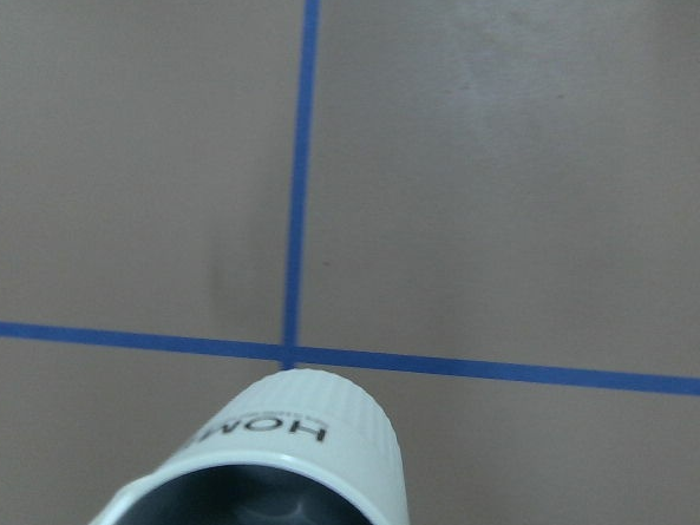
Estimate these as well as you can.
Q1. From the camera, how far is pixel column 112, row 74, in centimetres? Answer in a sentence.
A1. I'd say 37.0 cm.

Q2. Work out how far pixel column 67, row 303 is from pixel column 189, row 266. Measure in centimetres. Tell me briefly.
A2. Looks like 8.9 cm.

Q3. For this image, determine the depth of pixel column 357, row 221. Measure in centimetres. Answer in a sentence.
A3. I'd say 33.7 cm.

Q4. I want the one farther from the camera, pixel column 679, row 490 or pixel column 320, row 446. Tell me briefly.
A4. Pixel column 679, row 490, I'd say.

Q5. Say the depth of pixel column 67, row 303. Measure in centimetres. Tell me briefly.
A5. Around 36.7 cm.

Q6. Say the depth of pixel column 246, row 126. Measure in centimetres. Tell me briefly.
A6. About 35.2 cm.

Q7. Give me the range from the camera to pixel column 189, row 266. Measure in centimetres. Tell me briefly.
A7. Roughly 35.4 cm from the viewpoint.

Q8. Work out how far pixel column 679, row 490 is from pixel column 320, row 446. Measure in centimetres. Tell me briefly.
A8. ~27.3 cm

